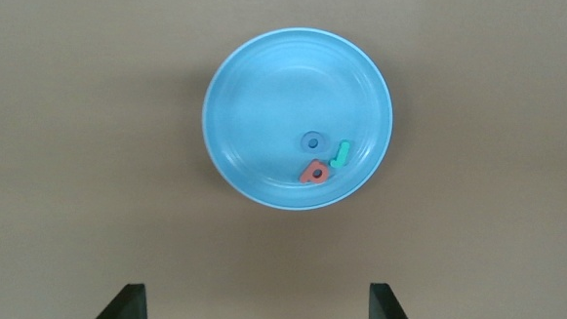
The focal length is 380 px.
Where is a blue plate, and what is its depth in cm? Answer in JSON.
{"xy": [298, 110], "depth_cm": 41.0}
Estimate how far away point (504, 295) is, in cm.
49.9
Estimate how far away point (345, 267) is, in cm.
48.2
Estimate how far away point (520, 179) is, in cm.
44.5
